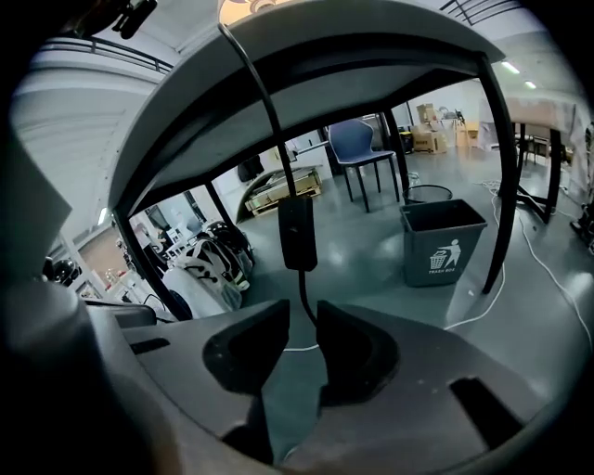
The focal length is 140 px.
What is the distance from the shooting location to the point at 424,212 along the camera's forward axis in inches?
16.92

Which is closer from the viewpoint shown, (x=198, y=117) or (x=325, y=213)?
(x=198, y=117)

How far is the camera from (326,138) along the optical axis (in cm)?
286.4

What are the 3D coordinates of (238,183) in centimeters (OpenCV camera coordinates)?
(-135.7, -111.3, 287.2)

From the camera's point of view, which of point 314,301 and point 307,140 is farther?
point 307,140

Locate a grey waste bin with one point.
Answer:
[443, 242]

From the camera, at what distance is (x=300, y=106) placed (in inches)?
13.32

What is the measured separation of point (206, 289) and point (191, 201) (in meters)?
4.23

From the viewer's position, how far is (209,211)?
318.7 cm

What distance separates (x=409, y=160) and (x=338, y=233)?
260.9 centimetres

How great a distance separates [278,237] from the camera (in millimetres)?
1338

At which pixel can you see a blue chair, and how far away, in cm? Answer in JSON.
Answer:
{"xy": [358, 147], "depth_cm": 117.9}

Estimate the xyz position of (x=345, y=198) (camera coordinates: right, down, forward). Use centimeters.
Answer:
(51.2, -39.2, 153.2)

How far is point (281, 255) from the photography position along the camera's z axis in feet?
3.46

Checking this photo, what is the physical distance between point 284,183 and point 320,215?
110.4cm

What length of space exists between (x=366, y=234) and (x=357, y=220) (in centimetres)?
21.8

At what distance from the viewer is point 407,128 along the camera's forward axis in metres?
2.66

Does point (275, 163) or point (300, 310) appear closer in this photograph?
point (300, 310)

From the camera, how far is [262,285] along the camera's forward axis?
0.84m
